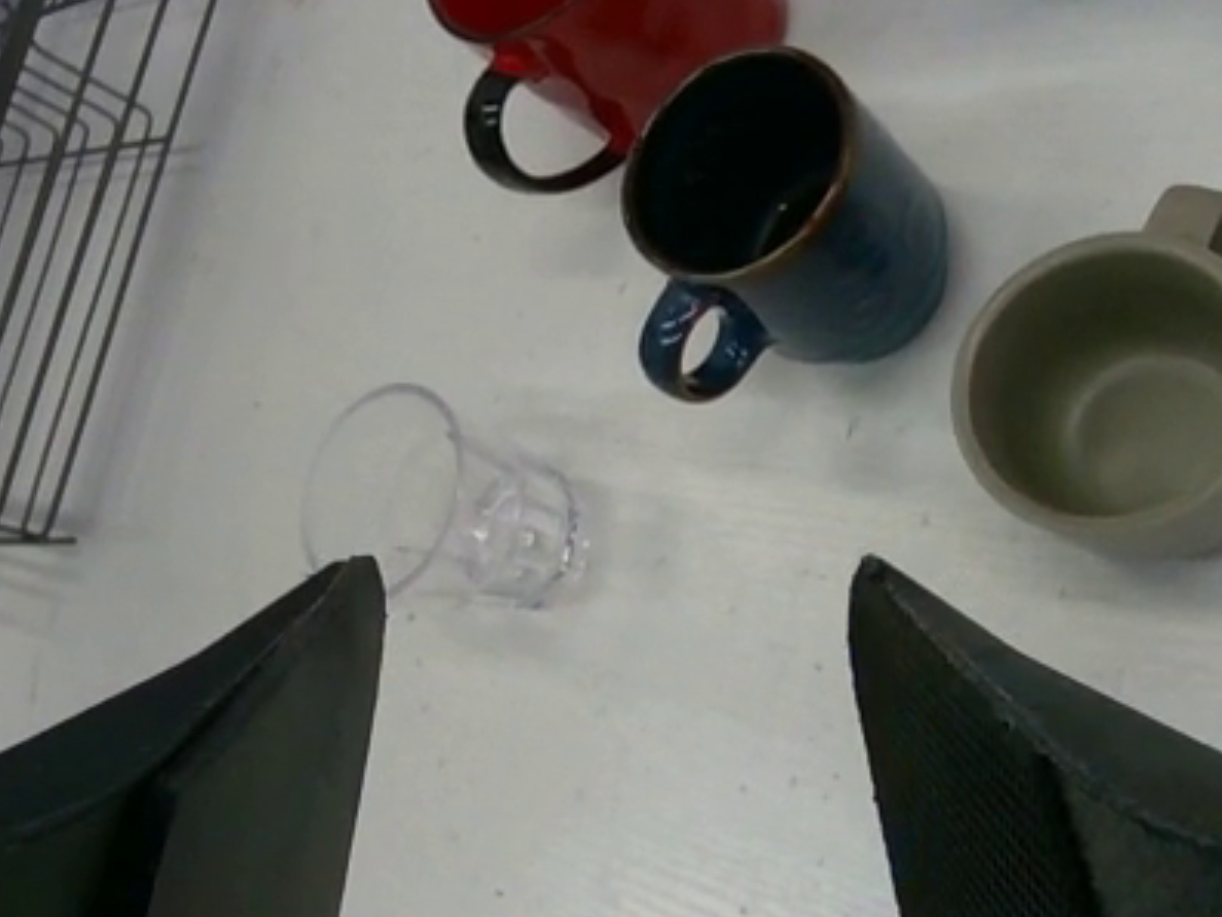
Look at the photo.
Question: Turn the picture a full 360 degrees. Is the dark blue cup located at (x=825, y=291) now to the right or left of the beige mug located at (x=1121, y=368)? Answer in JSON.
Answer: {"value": "left"}

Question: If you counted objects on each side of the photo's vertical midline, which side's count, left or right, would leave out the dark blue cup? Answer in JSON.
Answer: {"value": "left"}

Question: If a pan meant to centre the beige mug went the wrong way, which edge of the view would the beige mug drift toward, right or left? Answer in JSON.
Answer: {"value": "right"}

